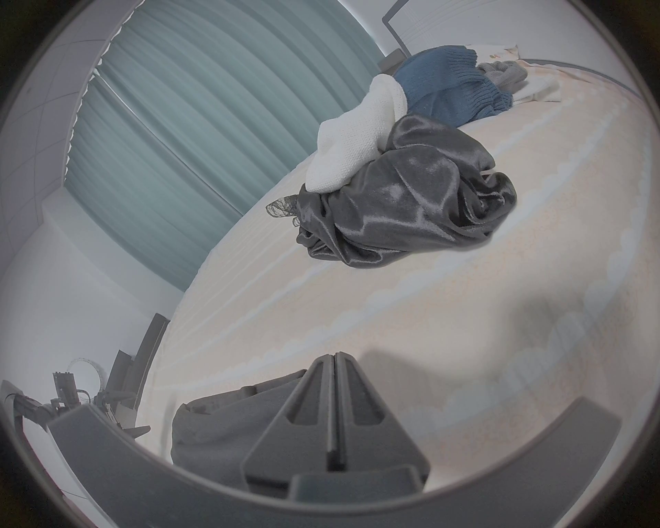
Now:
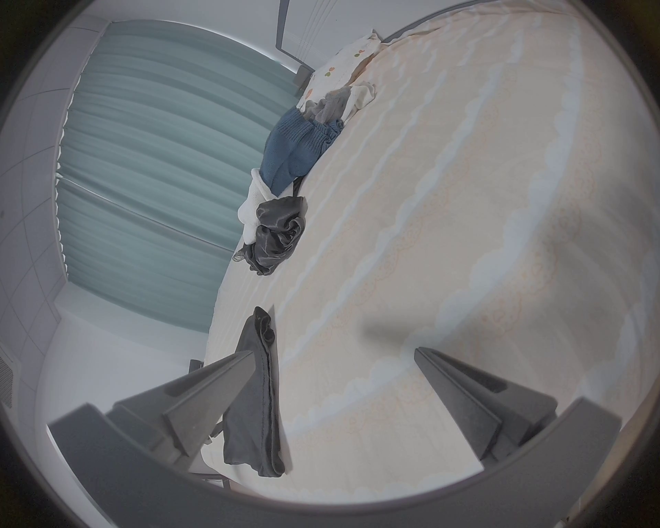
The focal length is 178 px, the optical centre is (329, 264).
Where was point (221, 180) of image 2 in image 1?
[262, 134]
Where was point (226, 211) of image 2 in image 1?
[253, 170]
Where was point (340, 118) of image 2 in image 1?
[512, 94]
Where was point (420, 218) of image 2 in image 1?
out of view
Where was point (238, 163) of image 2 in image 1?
[288, 123]
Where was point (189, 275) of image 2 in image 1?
[187, 226]
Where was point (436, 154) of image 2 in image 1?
out of view
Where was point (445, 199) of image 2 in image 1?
out of view
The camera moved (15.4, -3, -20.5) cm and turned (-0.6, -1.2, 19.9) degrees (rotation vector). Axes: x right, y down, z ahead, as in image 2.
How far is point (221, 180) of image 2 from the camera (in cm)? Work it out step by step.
Match in image 1: (262, 134)
Lens distortion: too large to triangulate
Depth ≈ 130.2 cm
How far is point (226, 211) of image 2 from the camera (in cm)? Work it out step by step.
Match in image 1: (253, 170)
Lens distortion: too large to triangulate
Depth ≈ 147.7 cm
